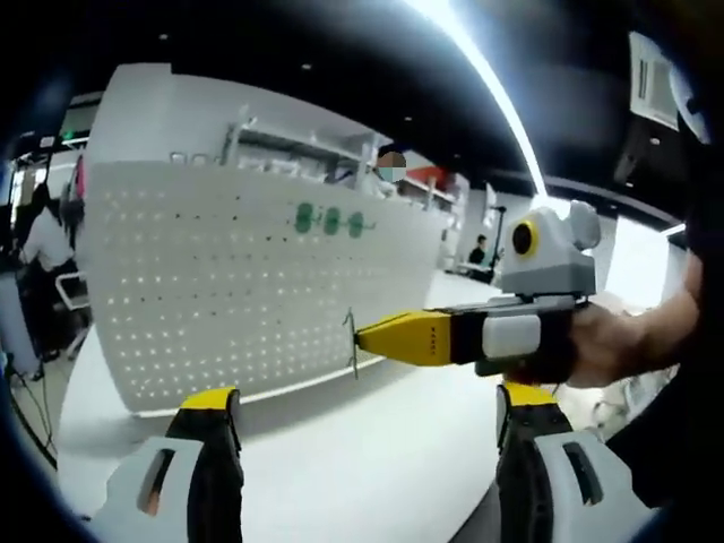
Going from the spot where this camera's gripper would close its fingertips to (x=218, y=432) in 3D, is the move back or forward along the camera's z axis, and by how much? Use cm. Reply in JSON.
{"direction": "back", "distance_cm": 6.4}

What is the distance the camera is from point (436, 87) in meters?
2.077

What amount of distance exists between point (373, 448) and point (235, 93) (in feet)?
10.458

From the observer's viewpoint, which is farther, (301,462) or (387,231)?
(387,231)

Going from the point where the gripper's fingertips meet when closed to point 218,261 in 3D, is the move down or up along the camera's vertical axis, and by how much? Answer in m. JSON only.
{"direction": "up", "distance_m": 0.070}

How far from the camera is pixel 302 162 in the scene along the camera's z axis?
105.59 inches

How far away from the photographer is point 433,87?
2.088 metres

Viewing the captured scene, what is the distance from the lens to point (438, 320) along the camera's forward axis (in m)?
0.111

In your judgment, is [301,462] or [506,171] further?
[506,171]

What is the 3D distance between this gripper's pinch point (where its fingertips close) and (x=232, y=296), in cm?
24.8

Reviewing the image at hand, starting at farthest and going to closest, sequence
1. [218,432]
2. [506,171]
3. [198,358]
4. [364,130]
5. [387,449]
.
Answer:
[506,171] → [364,130] → [387,449] → [198,358] → [218,432]

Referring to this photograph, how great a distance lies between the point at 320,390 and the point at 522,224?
17.14 inches

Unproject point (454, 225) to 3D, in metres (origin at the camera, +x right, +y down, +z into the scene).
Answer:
(1.783, -1.041, 4.572)

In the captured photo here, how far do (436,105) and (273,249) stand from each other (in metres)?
3.243

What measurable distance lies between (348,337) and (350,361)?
6.6 cm

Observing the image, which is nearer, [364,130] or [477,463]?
[477,463]

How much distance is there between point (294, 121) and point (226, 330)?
3047mm

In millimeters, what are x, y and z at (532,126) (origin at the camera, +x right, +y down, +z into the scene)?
(2253, -2047, 2188)

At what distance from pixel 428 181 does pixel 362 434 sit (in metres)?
4.568

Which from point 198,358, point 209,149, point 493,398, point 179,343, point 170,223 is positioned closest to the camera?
point 170,223

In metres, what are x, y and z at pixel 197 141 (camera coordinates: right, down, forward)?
(-1.792, -1.436, 1.784)

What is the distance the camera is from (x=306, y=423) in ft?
1.108

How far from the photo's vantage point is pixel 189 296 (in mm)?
249

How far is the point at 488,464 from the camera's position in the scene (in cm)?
27.0

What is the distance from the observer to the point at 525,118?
2.086 m

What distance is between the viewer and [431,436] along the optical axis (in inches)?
13.55

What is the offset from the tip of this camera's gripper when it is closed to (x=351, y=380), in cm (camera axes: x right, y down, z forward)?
(-2.9, 17.0, 35.6)
